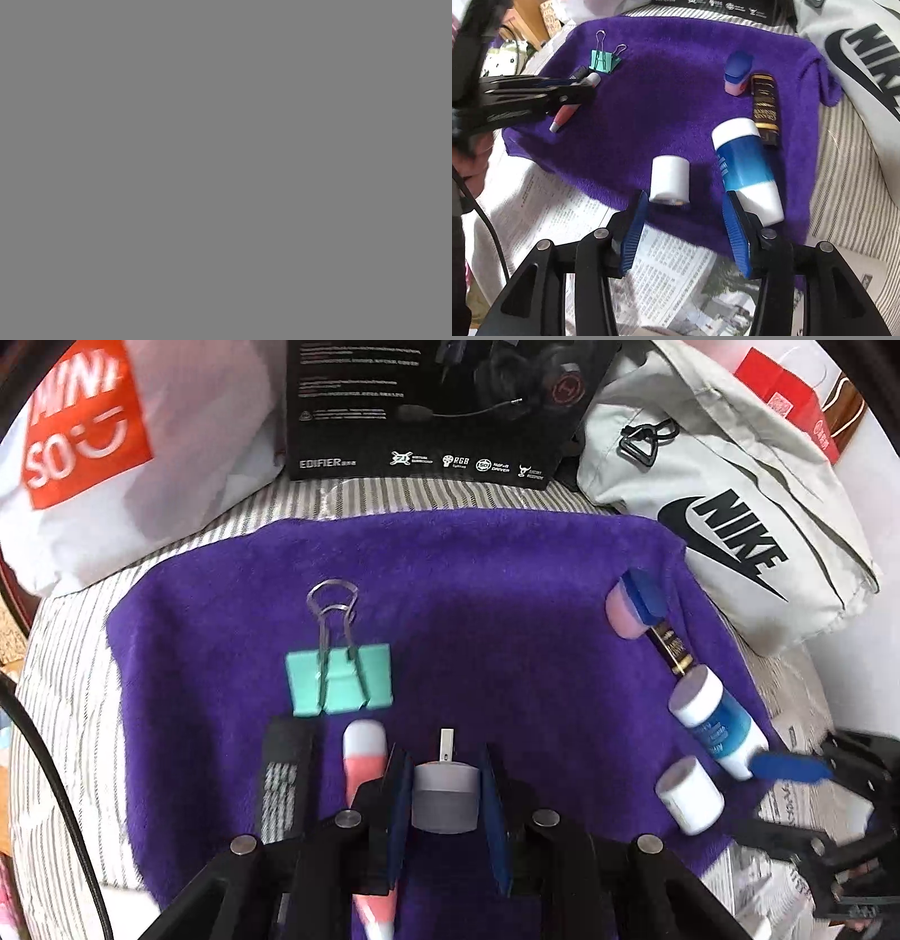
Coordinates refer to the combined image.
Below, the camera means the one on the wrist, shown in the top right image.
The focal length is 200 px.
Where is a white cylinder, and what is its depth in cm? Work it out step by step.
Position in the image: (670, 181)
Edge pixels: (668, 205), (673, 155)
Span in pixels = √((673 - 668)² + (205 - 155)²) = 50 px
Actual span ≈ 3.5 cm
Depth = focal length · actual span / span in pixels = 200 · 3.5 / 50 = 14.0 cm
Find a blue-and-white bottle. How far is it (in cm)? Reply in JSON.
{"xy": [745, 164], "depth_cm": 12.4}
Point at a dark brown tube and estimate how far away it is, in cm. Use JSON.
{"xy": [766, 109], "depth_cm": 16.5}
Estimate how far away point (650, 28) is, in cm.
22.2
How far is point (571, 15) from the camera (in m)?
0.284
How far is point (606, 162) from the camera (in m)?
0.179
